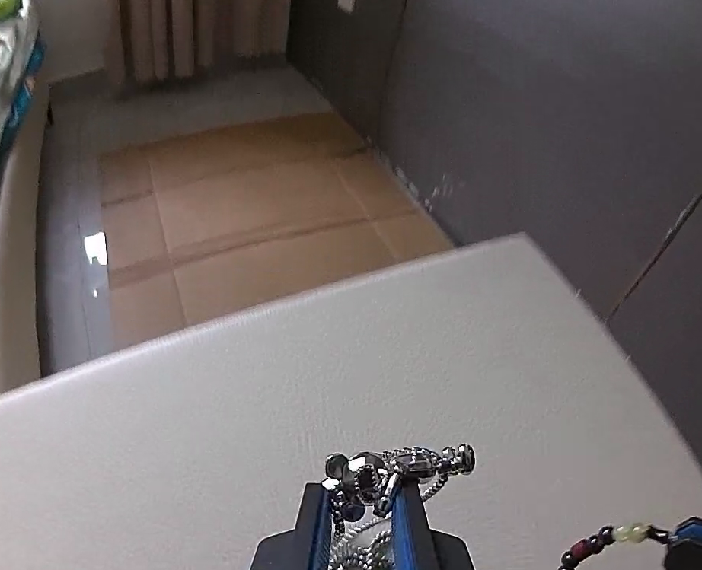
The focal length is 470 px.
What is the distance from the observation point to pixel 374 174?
3.625 ft

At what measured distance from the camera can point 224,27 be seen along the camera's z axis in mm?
1313

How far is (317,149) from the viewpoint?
45.47 inches

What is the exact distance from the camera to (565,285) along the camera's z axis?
11.30 inches

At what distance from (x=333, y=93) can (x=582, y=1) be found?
34.45 inches

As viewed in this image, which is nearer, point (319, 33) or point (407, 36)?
point (407, 36)

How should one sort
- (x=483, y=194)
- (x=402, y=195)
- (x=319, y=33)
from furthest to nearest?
(x=319, y=33) > (x=402, y=195) > (x=483, y=194)

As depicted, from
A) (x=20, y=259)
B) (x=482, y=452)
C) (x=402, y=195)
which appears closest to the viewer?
(x=482, y=452)

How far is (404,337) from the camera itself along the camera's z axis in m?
0.245

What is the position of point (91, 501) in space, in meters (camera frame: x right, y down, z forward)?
(-0.115, 0.089, 0.166)

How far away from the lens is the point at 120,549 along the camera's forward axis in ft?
0.507

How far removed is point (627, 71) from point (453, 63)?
1.253 ft

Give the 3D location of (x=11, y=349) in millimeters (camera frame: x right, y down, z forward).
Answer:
(-408, 56, 453)

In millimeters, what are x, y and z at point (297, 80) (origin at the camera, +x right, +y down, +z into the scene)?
(-174, -685, 1444)

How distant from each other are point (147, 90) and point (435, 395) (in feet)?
4.912

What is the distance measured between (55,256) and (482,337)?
2.978 ft

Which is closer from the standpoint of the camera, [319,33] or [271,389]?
[271,389]

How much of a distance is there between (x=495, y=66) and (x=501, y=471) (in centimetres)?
73.2

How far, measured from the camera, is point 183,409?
0.664 ft

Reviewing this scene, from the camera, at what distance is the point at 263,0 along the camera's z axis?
4.225 feet

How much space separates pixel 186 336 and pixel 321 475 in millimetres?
100

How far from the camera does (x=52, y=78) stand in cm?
120.9
